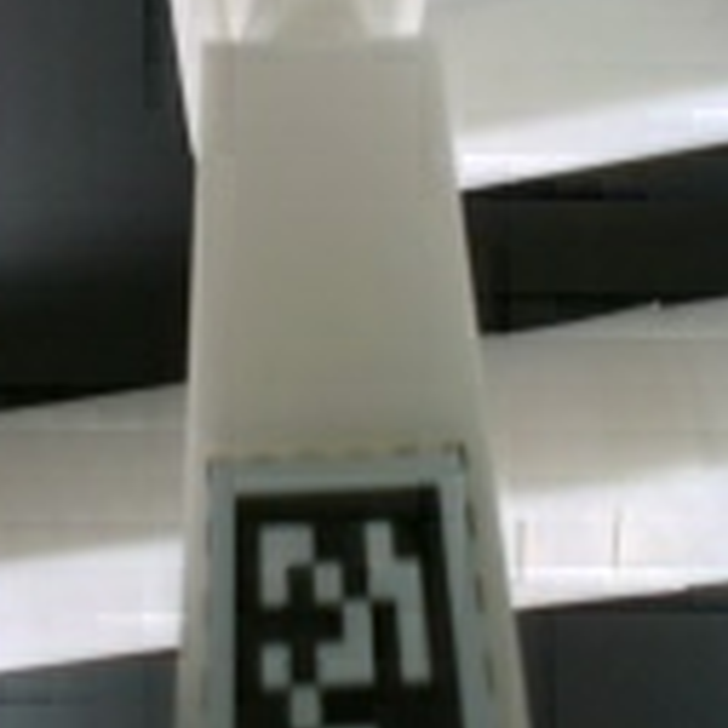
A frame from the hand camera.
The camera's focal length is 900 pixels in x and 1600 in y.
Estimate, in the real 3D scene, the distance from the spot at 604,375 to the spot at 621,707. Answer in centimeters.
My estimate is 8.4 centimeters.
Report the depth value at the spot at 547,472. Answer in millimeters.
I'd say 196 millimeters.
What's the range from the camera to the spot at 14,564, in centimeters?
It's 19.6 centimeters away.
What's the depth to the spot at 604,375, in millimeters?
About 207 millimeters from the camera.
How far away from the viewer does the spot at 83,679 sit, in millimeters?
259 millimeters, roughly.
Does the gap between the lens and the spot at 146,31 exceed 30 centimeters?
No
